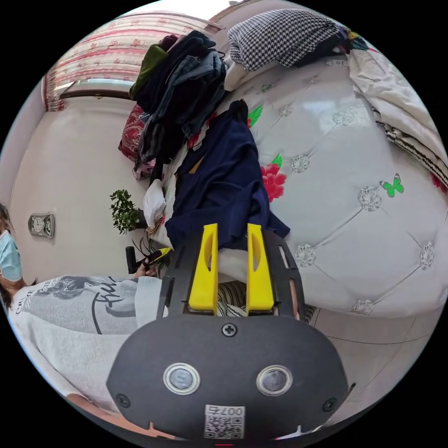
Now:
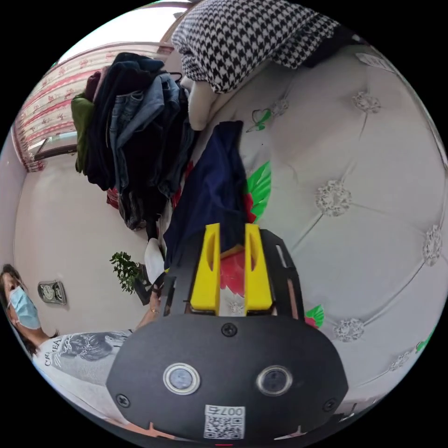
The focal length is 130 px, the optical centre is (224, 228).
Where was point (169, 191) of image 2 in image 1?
[190, 132]
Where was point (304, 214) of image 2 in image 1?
[274, 119]
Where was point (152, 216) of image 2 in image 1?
[164, 158]
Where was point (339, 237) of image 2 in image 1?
[287, 123]
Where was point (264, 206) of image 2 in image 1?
[256, 121]
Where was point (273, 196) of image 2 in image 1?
[261, 116]
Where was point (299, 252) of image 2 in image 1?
[270, 133]
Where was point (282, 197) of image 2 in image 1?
[265, 115]
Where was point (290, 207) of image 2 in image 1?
[268, 118]
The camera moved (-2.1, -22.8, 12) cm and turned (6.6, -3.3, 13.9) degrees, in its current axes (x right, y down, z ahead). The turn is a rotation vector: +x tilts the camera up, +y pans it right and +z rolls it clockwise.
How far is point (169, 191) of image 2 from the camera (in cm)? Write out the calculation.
In image 1: (190, 132)
Lens distortion: too large to triangulate
Estimated depth ≈ 51.2 cm
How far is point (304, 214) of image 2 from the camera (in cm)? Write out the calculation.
In image 1: (274, 119)
Lens distortion: too large to triangulate
Estimated depth ≈ 12.8 cm
